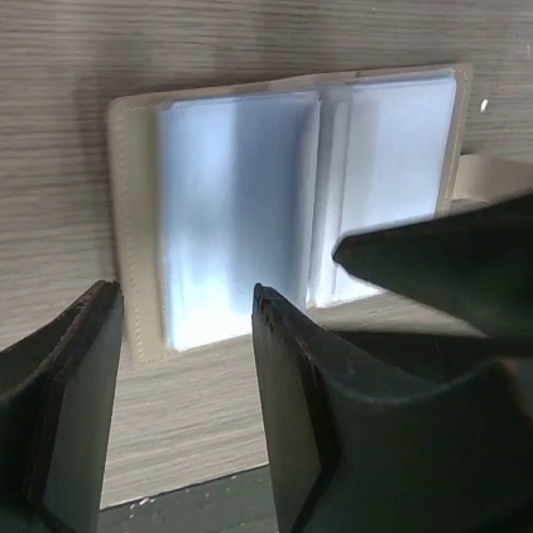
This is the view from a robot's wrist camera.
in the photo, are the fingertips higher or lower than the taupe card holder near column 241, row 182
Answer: Lower.
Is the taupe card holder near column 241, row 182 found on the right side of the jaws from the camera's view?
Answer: Yep
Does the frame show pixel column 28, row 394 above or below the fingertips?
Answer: Below.
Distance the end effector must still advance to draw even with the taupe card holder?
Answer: About 2.0 inches.
